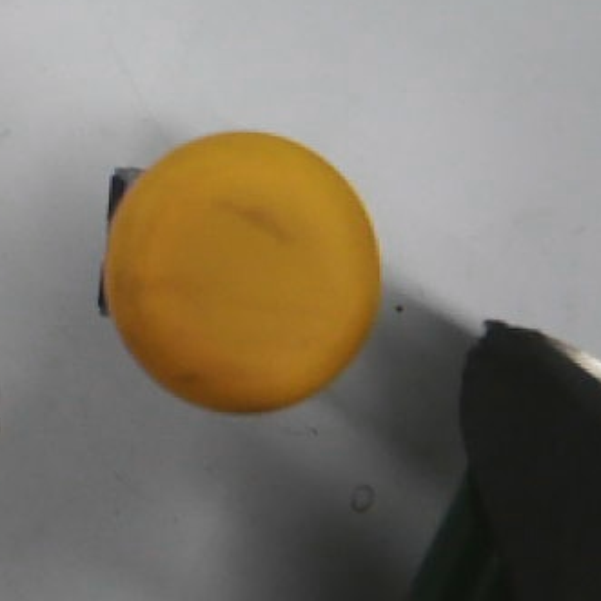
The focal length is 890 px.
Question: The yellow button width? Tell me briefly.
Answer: Width-wise, the yellow button comes in at 3.8 cm.

